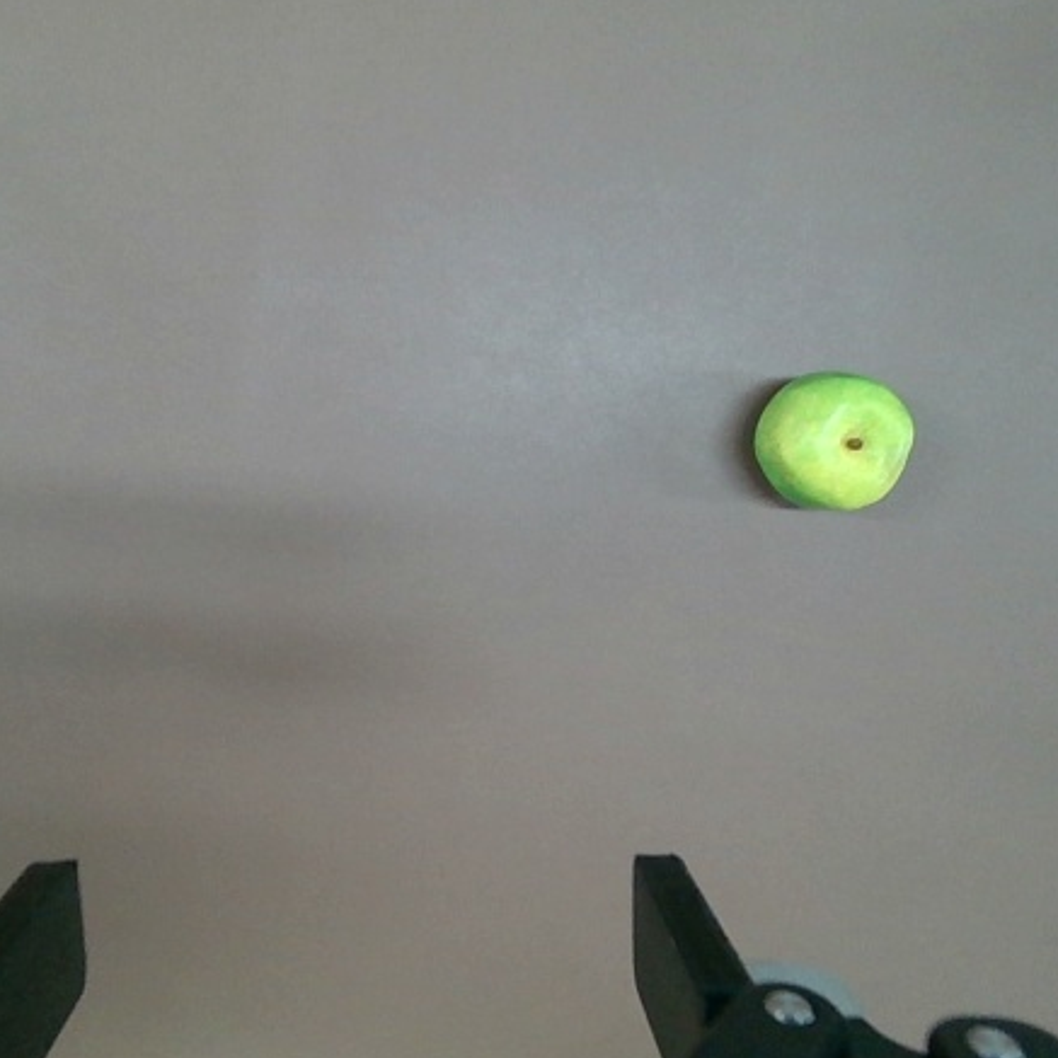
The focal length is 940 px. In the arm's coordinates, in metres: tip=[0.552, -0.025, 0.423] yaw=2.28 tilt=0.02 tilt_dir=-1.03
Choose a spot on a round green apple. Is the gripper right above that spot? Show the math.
Round green apple: at (836, 432)
Where the gripper would land: (411, 552)
Gap right in the image: about 0.237 m
Gap up in the image: about 0.073 m
Image right, in the arm's axes = (cos(yaw), sin(yaw)) = (cos(2.28), sin(2.28)) = (-0.651, 0.759)
Image up, in the arm's axes = (-sin(yaw), cos(yaw)) = (-0.759, -0.651)
Move = gap right * image right + gap up * image up = 0.237 * (-0.651, 0.759) + 0.073 * (-0.759, -0.651) = (-0.210, 0.132) m
Goal = tip + move = (0.552, -0.025) + (-0.210, 0.132) = (0.342, 0.107) m
Length of the move = sqrt((-0.210)^2 + 0.132^2) = 0.248 m
Lined up (within 0.02 m)? 0.248 >= 0.02, so no
